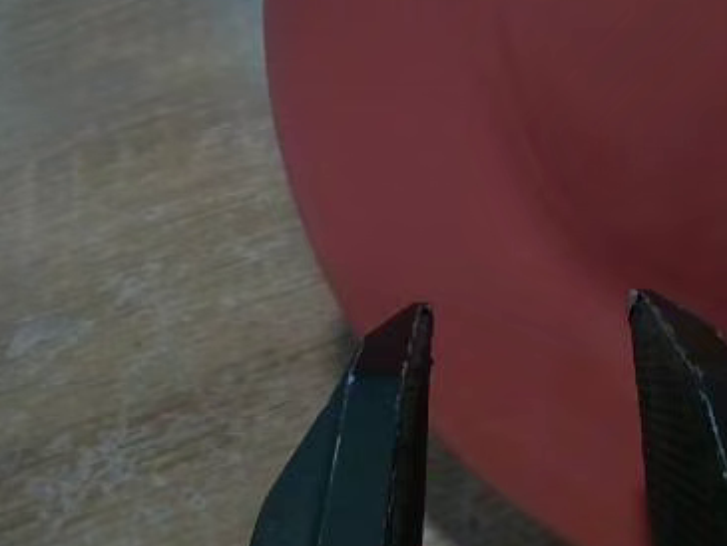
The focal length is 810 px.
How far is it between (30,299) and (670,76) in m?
0.162

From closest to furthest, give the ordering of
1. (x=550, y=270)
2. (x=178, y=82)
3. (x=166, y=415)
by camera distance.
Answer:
(x=550, y=270) < (x=166, y=415) < (x=178, y=82)

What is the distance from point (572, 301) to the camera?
14.1 cm

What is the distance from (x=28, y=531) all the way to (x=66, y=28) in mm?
214

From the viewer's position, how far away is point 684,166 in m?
0.140

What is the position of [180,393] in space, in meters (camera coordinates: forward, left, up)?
(0.186, 0.038, -0.026)

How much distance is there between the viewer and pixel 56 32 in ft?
1.062

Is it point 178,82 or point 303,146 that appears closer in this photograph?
point 303,146

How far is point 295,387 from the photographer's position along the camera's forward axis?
0.180m

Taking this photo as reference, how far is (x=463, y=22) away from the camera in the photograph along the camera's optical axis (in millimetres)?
161

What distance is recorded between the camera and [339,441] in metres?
0.080

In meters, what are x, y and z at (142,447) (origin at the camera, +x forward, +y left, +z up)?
(0.179, 0.044, -0.035)

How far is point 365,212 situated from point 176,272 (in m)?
0.078

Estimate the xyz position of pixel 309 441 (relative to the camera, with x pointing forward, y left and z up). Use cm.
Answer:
(8.2, 0.5, -1.6)

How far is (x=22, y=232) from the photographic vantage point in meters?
0.239

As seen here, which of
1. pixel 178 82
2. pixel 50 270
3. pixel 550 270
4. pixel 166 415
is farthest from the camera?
pixel 178 82

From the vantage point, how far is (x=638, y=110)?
0.144m

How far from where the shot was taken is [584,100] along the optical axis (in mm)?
151

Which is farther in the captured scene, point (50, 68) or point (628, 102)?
point (50, 68)

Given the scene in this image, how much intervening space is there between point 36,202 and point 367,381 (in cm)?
18.8

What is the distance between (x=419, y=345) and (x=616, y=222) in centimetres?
6.6

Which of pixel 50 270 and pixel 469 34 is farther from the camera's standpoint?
pixel 50 270

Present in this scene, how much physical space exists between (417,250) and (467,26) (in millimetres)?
47
